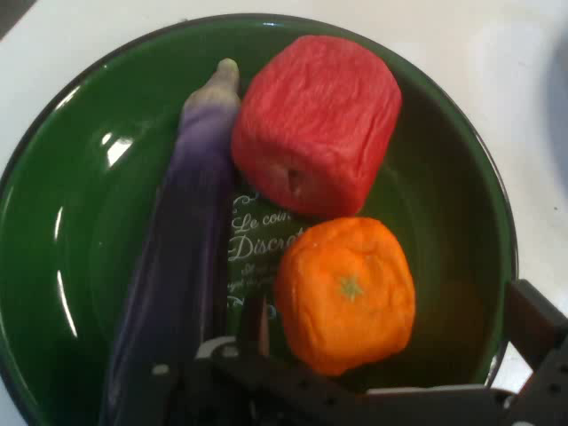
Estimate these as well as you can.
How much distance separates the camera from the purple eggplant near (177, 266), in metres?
0.209 metres or so.

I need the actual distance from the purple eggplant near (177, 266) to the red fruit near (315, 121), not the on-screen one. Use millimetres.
Estimated: 78 millimetres.

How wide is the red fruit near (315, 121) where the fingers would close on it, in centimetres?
roughly 6.2 centimetres

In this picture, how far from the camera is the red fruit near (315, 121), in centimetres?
20.8 centimetres.

